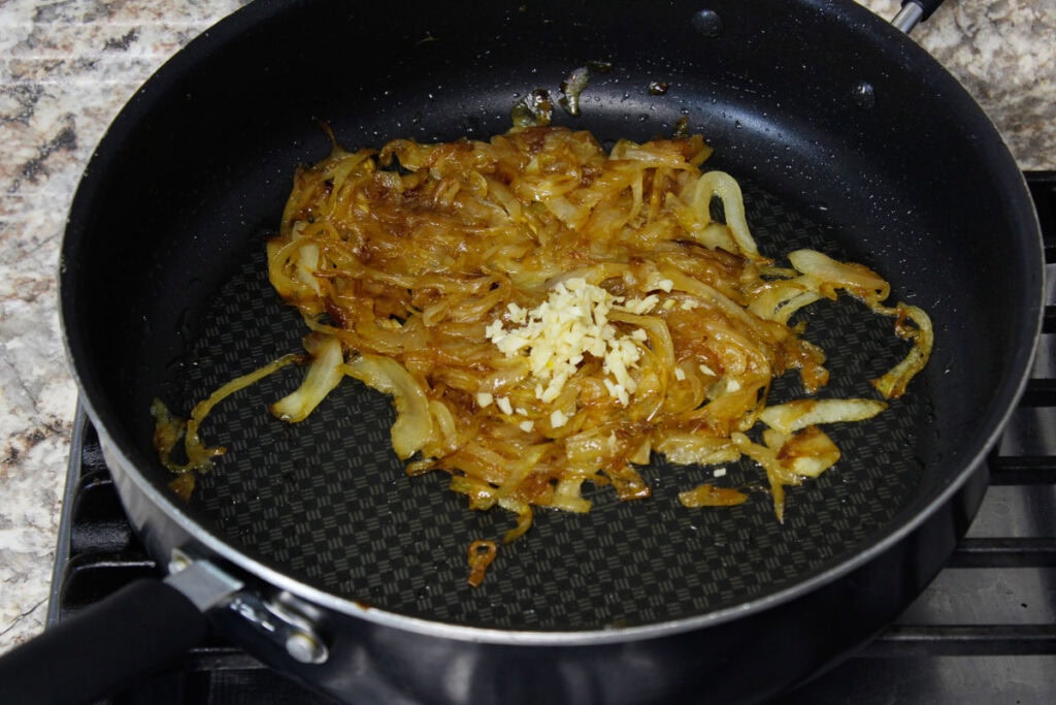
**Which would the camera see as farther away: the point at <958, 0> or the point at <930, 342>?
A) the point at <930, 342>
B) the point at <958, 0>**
B

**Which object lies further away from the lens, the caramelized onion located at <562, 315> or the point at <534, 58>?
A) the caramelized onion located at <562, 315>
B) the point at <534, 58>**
B

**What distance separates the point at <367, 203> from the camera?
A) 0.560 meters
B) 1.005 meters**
A

